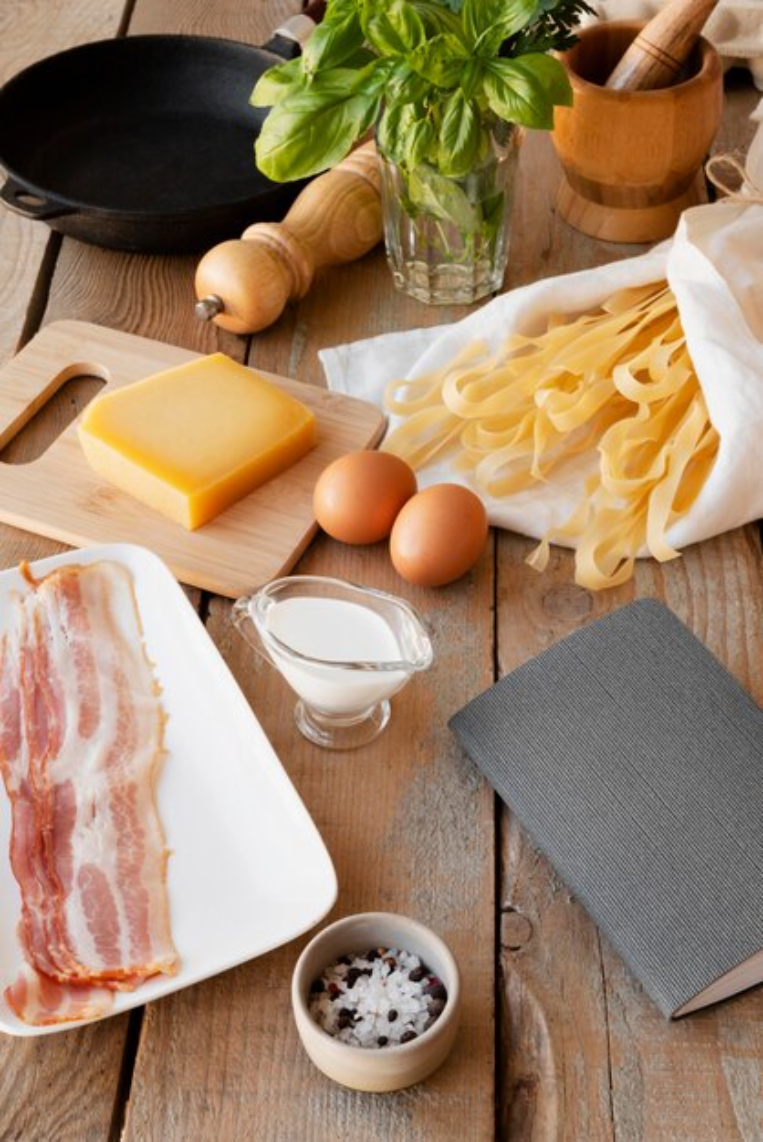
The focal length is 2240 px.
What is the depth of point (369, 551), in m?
1.300
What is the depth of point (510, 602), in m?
1.274
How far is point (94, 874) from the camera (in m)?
1.133
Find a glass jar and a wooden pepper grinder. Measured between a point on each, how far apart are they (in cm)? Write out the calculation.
Glass jar: pixel (451, 223), depth ~ 140.6 cm
Wooden pepper grinder: pixel (292, 247), depth ~ 142.2 cm
Gap across the image ~ 10.1 cm
Depth gap = 142.2 - 140.6 = 1.6 cm
Distance = sqrt(gap across the image**2 + depth gap**2) = sqrt(10.1**2 + 1.6**2) = 10.2 cm
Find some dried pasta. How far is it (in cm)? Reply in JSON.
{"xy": [570, 416], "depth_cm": 131.1}
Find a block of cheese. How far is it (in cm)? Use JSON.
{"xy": [196, 436], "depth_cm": 131.7}
